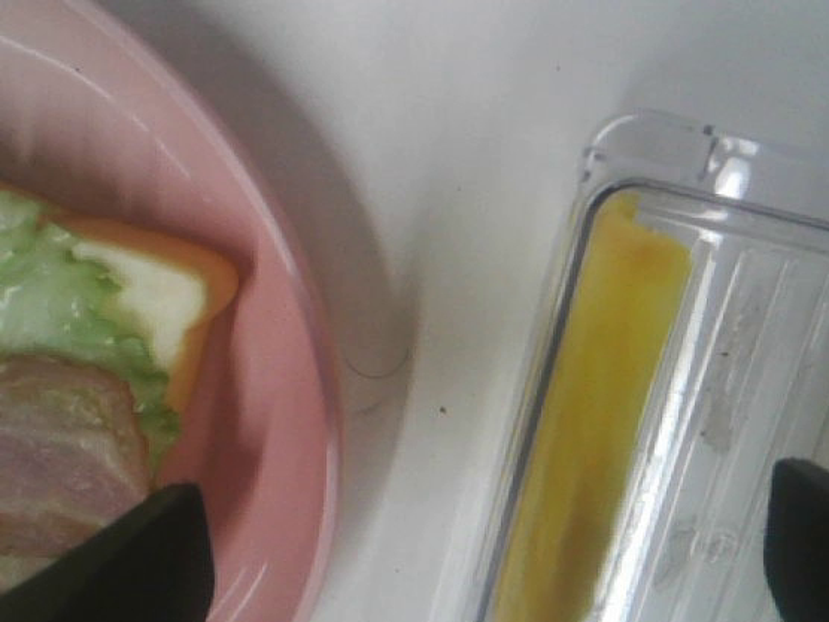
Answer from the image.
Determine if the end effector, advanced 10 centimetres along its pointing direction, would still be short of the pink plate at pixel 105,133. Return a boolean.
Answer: False
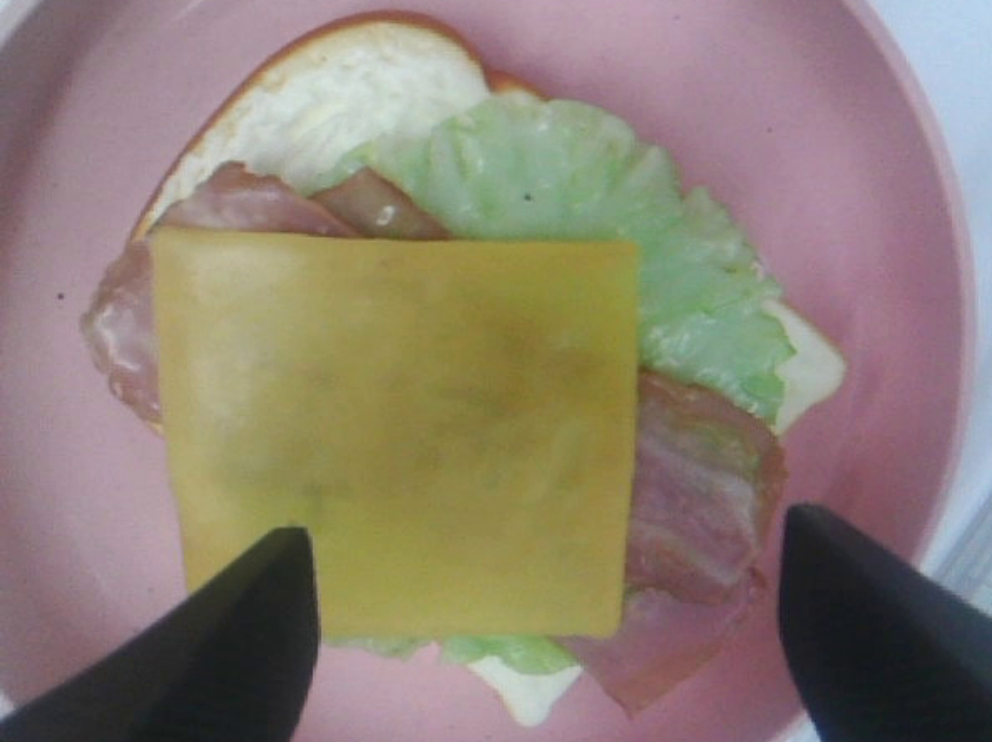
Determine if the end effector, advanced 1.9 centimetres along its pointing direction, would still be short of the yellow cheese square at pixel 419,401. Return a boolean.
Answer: True
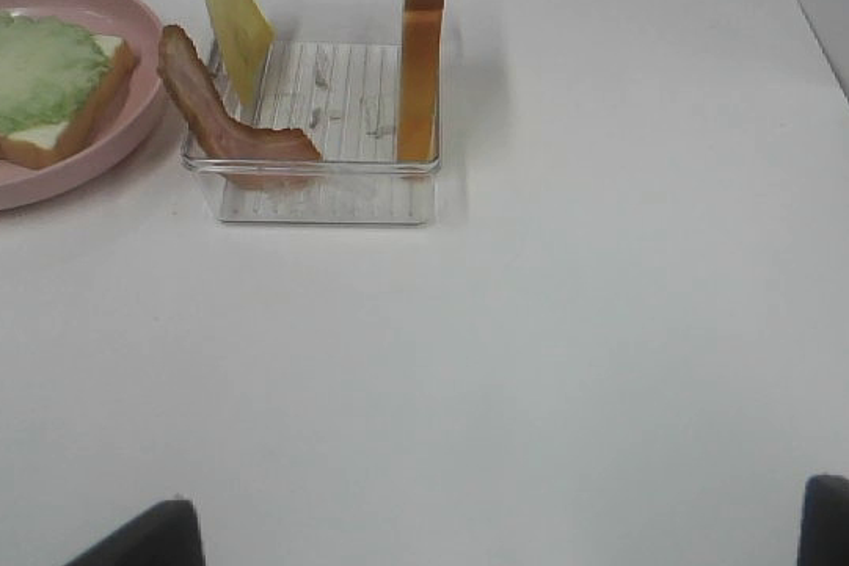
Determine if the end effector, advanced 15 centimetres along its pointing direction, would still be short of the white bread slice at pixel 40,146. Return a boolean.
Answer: True
